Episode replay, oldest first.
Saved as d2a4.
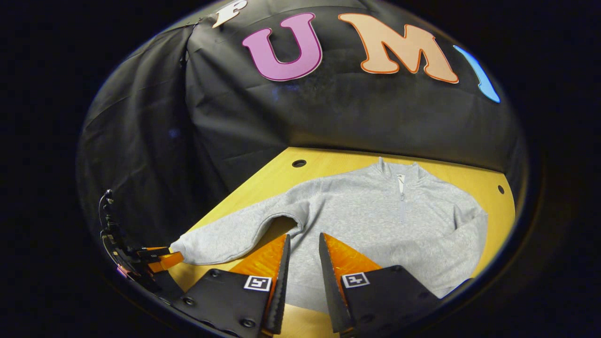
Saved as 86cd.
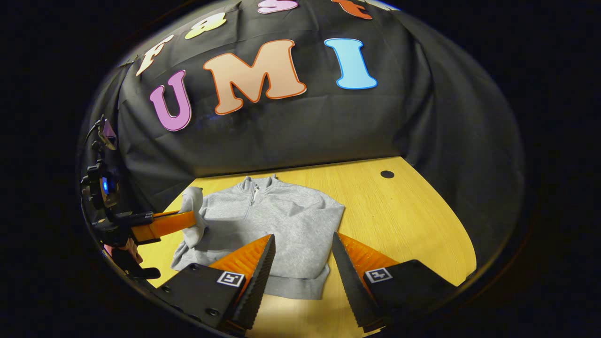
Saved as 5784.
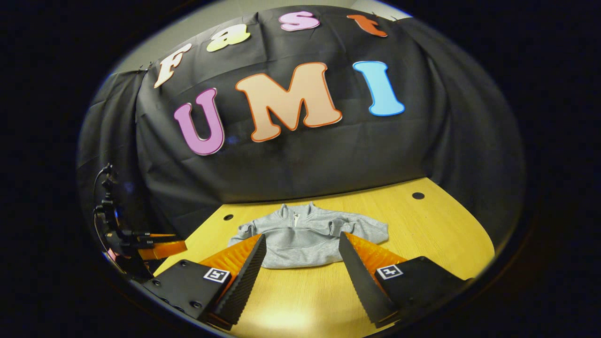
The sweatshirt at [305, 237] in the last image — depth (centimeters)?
I'd estimate 42 centimeters.
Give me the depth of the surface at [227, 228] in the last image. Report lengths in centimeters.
Roughly 54 centimeters from the viewpoint.
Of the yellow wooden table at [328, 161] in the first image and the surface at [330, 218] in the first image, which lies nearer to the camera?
I'd say the surface at [330, 218] in the first image.
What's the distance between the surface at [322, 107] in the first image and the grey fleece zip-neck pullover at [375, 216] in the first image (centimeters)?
Looks like 42 centimeters.
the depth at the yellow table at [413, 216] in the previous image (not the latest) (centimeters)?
Estimated at 31 centimeters.
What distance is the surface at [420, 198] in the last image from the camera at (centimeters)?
The depth is 44 centimeters.
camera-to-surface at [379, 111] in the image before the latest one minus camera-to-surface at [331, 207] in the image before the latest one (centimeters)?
It's 12 centimeters deeper.
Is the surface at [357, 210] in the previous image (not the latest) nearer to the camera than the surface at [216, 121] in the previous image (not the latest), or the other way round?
The surface at [357, 210] in the previous image (not the latest).
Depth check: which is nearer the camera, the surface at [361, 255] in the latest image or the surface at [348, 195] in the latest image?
the surface at [361, 255] in the latest image
